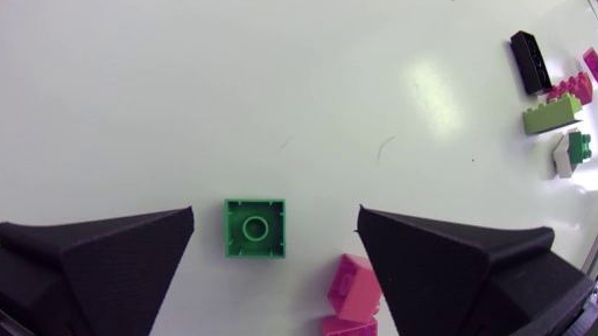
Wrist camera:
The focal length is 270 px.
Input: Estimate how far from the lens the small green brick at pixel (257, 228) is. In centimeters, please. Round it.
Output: That's 14 centimetres.
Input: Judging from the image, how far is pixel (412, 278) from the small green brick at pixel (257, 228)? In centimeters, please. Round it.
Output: approx 9 centimetres
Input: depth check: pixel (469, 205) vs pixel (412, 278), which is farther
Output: Pixel (469, 205), by depth.
